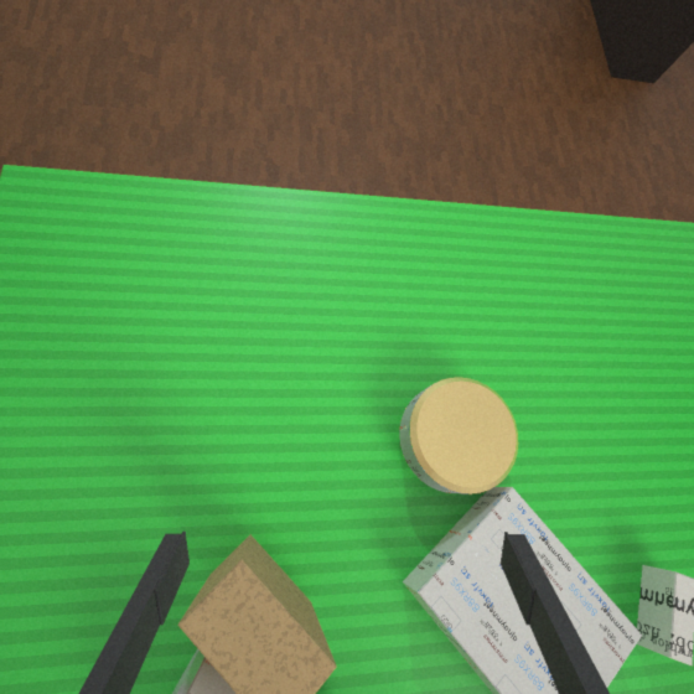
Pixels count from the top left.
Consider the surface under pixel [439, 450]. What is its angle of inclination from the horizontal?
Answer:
0°
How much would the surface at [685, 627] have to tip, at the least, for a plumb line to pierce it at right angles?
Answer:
0°
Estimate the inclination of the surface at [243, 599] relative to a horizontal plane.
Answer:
0°
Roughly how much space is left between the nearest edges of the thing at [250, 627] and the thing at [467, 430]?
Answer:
0.11 meters
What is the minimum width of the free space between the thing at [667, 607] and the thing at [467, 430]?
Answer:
0.14 meters
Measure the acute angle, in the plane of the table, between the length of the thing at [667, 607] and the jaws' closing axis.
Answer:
71°
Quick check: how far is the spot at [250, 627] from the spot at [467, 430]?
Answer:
0.20 meters
